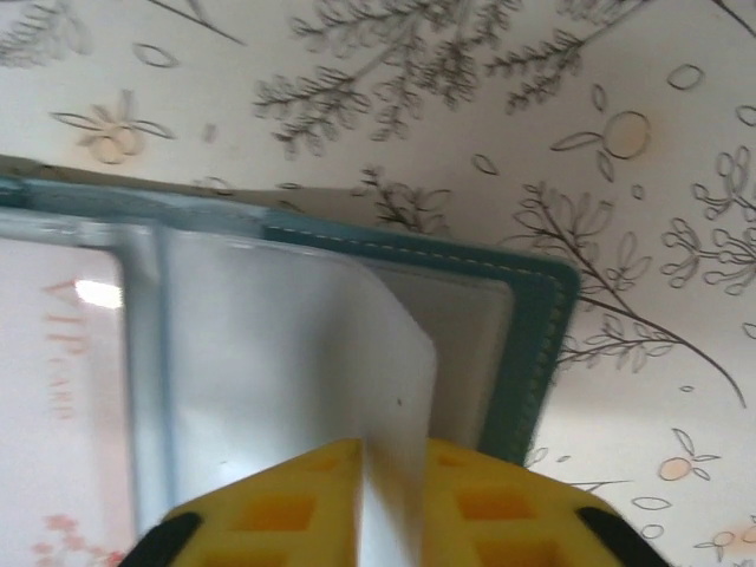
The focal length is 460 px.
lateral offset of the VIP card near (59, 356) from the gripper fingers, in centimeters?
left 6.3 centimeters
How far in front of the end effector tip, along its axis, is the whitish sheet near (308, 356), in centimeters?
1.1 centimeters
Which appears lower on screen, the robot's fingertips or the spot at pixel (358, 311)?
the robot's fingertips
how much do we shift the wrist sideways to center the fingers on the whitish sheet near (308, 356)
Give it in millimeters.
left 16 millimeters
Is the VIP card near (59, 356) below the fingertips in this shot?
no
